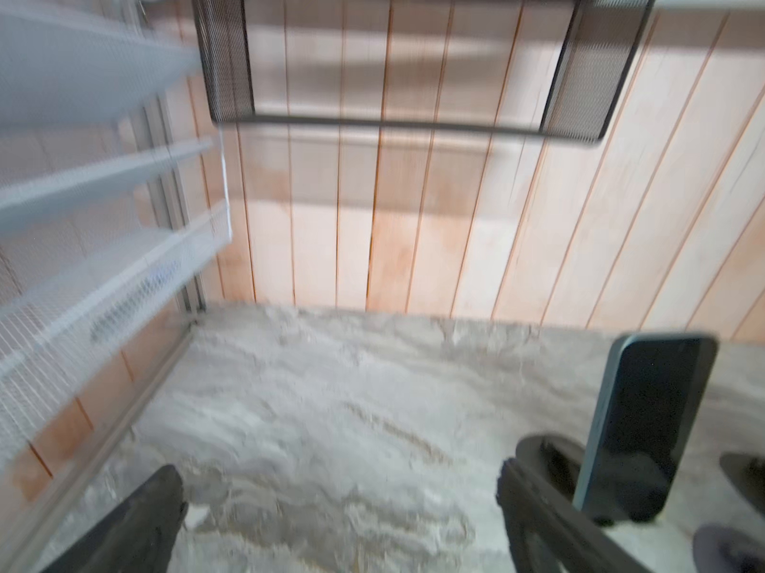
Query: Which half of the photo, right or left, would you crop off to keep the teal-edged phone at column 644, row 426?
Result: left
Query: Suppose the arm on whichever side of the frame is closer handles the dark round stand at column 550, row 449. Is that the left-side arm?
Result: no
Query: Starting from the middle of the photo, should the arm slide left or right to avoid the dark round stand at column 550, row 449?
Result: left
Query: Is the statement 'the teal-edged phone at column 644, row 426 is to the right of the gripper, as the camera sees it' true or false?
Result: true
